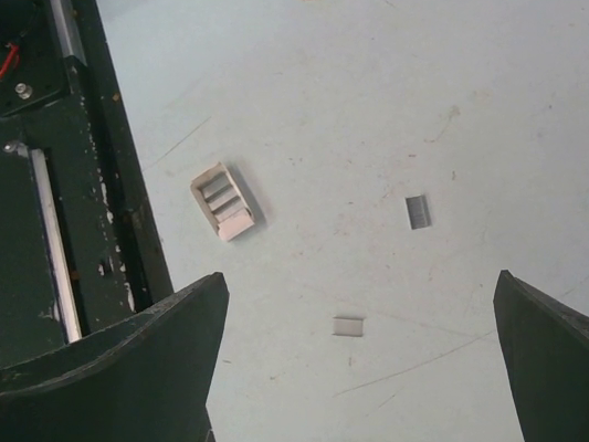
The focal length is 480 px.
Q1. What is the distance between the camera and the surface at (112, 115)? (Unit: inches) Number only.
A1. 18.8

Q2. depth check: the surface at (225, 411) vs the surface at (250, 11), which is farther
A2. surface at (250, 11)

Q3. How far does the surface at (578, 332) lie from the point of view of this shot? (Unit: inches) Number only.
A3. 3.5

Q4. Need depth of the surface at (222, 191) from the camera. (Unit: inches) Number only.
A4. 16.1

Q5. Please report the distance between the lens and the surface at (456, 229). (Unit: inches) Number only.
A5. 13.9

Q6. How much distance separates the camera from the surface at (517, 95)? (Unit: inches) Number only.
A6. 14.5

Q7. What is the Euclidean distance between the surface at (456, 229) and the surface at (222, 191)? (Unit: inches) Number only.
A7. 7.6

